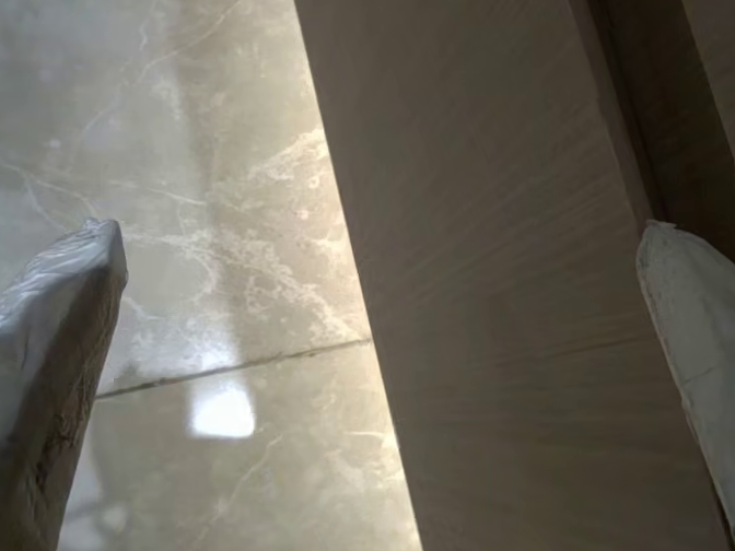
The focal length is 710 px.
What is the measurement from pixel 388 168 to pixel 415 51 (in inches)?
2.38

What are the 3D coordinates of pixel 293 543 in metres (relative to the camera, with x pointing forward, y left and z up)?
(0.567, 0.060, -0.218)

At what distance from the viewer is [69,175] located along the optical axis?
0.588 meters

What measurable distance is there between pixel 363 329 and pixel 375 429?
0.281ft

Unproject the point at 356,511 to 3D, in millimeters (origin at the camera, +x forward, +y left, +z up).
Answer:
(584, 10, -196)

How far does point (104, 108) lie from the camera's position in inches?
23.87

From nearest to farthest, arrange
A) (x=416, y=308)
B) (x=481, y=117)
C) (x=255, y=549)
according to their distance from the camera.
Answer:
(x=481, y=117) < (x=416, y=308) < (x=255, y=549)

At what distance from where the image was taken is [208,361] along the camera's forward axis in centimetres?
58.1

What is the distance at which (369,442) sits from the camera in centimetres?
59.8

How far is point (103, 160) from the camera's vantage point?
0.597 m

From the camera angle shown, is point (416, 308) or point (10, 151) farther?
point (10, 151)

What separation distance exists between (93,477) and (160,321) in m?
0.133

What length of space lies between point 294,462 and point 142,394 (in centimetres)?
13.7

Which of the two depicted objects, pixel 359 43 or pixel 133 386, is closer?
pixel 359 43

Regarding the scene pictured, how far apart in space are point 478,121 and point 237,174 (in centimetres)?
42.6

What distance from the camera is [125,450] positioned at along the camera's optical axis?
553 millimetres

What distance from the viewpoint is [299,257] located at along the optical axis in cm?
61.8

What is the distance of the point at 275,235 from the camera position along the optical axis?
0.617 m

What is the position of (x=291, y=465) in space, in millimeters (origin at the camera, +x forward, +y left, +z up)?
(579, 63, -157)

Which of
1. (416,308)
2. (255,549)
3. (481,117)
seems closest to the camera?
(481,117)

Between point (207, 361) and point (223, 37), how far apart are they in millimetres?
297

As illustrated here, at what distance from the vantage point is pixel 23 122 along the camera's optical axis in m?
0.588
